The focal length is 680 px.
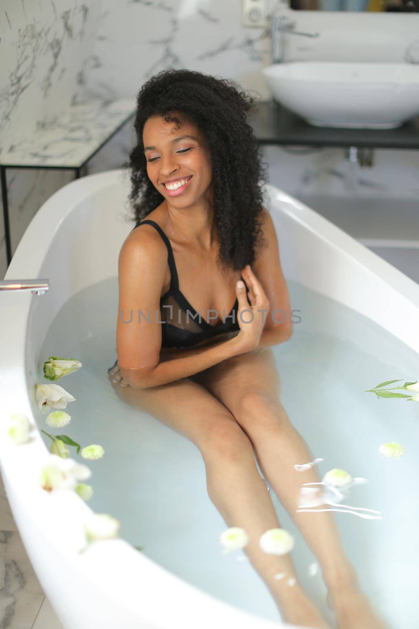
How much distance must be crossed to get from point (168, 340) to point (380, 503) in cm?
60

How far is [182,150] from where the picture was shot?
143 cm

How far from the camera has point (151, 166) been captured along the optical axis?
4.77ft

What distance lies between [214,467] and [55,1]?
1723 mm

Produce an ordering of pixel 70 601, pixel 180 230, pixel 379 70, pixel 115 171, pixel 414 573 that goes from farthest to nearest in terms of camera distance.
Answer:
pixel 379 70
pixel 115 171
pixel 180 230
pixel 414 573
pixel 70 601

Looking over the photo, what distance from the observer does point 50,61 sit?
2434 mm

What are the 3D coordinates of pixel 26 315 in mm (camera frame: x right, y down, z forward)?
(-377, 2, 1398)

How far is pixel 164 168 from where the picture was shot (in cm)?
142

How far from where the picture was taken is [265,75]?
2590 millimetres

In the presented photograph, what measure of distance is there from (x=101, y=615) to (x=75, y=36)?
233cm

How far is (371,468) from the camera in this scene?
4.35 feet

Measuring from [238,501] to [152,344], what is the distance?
0.41 meters

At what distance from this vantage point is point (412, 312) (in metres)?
1.61

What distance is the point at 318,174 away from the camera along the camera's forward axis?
10.5 feet

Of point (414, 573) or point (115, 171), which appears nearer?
point (414, 573)

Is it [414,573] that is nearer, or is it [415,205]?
[414,573]

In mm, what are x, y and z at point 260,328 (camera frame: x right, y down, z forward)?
(116, 31, 1534)

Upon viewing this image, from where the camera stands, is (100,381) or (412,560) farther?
(100,381)

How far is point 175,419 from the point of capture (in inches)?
55.5

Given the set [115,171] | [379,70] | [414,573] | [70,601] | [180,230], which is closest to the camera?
[70,601]

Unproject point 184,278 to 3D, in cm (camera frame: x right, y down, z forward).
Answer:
(-6, -8, 154)

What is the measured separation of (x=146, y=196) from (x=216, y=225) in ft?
0.63

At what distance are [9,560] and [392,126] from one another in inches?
81.5
